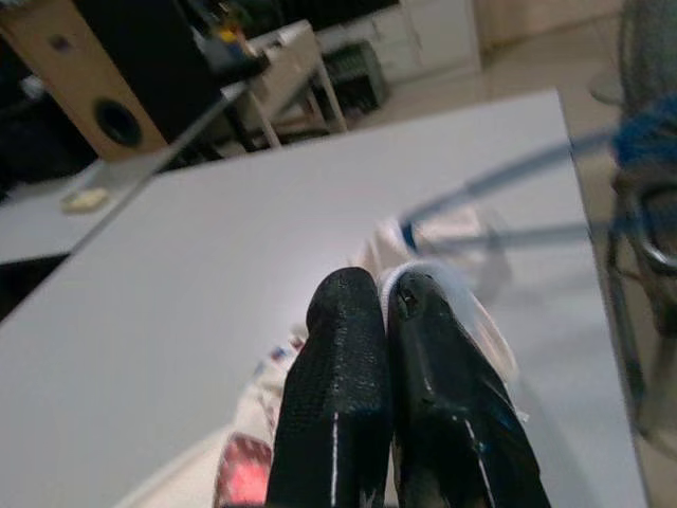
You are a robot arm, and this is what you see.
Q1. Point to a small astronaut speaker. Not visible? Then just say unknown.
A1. unknown

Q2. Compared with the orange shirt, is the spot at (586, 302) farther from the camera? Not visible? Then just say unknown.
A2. unknown

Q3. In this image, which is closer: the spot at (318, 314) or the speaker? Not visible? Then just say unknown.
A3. The spot at (318, 314)

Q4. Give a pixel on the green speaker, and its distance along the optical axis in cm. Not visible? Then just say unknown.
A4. unknown

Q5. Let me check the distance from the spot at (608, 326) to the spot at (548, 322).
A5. 3.5 centimetres

